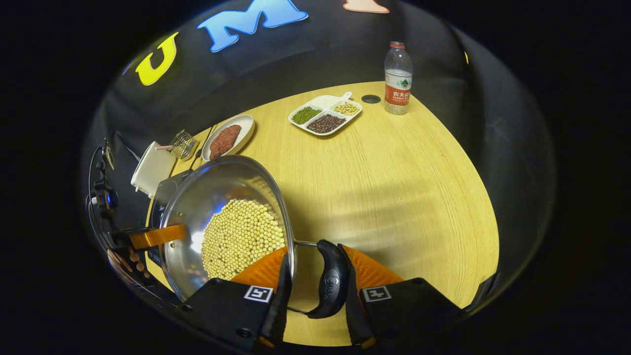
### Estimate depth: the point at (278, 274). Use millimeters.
Roughly 89 mm

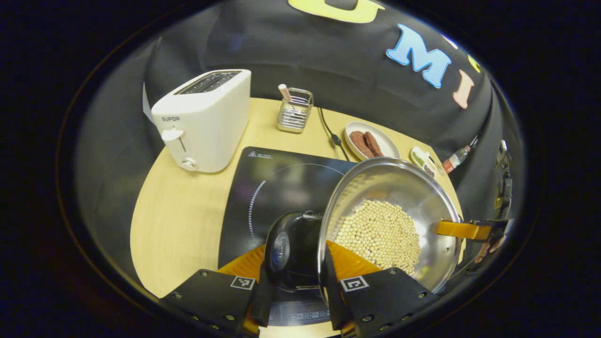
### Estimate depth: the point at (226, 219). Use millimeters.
Roughly 185 mm

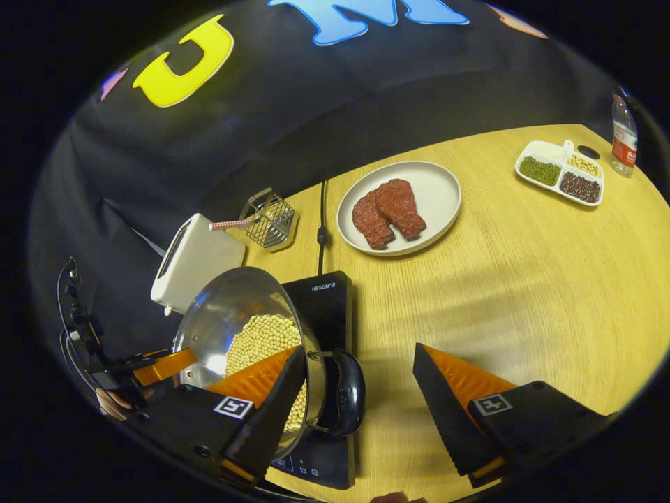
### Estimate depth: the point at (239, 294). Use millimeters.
Roughly 267 mm

